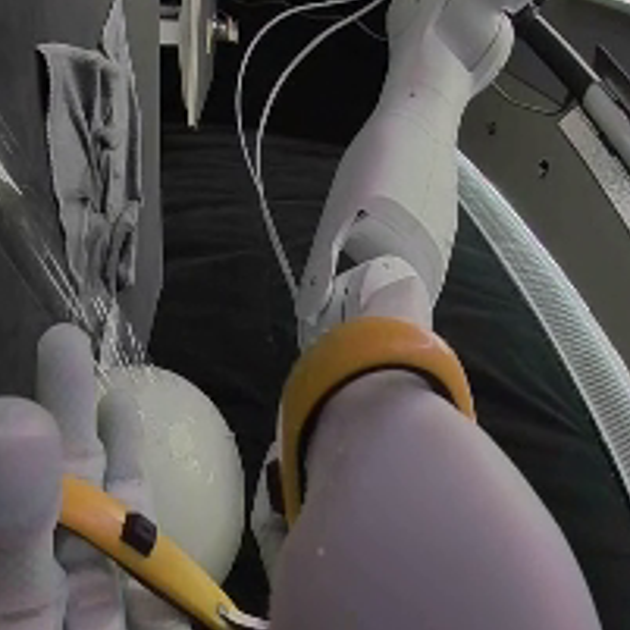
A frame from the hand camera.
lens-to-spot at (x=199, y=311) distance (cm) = 131
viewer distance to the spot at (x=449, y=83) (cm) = 39
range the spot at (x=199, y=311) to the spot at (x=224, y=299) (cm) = 10
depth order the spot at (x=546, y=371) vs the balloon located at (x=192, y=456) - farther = spot at (x=546, y=371)
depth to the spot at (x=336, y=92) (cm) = 269
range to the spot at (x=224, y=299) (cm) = 139
